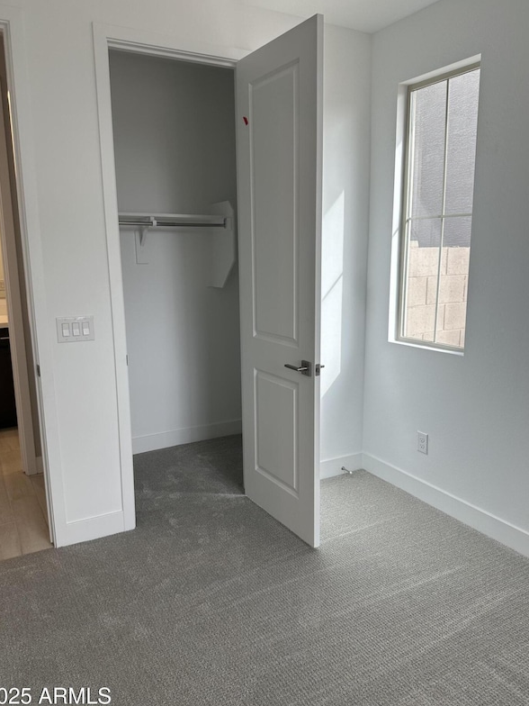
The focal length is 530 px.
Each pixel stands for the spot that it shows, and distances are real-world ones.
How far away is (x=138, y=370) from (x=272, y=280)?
1.57 meters

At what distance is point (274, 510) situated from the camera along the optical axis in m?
2.83

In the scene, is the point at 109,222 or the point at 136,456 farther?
the point at 136,456

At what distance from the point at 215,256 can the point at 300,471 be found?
1.87 m

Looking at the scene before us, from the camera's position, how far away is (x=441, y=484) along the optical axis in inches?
114

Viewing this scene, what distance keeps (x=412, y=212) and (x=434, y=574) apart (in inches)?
73.0

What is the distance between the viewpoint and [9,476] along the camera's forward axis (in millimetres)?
3463

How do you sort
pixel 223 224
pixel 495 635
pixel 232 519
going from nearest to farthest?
pixel 495 635 → pixel 232 519 → pixel 223 224

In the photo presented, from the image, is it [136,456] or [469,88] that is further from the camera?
[136,456]

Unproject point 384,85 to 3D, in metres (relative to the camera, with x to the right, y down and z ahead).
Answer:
(0.67, -1.49, 2.95)

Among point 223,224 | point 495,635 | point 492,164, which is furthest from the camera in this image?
point 223,224

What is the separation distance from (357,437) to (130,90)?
2695mm

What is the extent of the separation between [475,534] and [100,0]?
3014 mm

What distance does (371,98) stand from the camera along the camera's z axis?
305 cm

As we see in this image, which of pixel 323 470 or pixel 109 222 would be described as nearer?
pixel 109 222

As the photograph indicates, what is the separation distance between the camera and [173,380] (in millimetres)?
3920

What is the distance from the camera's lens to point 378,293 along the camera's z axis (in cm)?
316

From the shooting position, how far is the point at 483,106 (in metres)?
2.42

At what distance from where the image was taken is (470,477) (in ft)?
8.89

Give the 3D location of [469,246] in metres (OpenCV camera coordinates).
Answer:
(1.02, -0.53, 2.64)

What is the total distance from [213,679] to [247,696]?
0.45 ft

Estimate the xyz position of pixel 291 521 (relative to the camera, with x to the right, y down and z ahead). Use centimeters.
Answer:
(13, 85, 270)

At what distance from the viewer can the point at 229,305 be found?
4.06 meters
